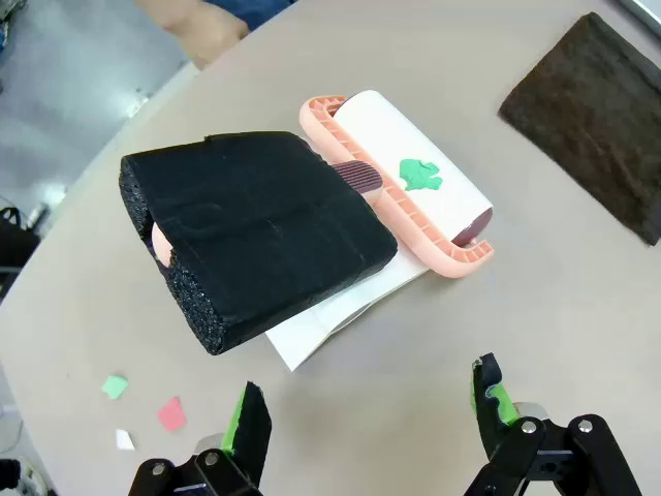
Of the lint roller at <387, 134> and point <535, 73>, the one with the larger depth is point <535, 73>.
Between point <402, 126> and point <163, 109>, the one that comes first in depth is point <402, 126>.
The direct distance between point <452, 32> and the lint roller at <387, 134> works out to 181 millimeters.
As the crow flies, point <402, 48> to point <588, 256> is 230 millimeters.
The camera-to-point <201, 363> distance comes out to 241 millimeters.
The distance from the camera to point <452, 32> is 285 millimeters.
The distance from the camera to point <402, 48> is 284 millimeters.
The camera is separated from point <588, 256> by 240 millimeters.
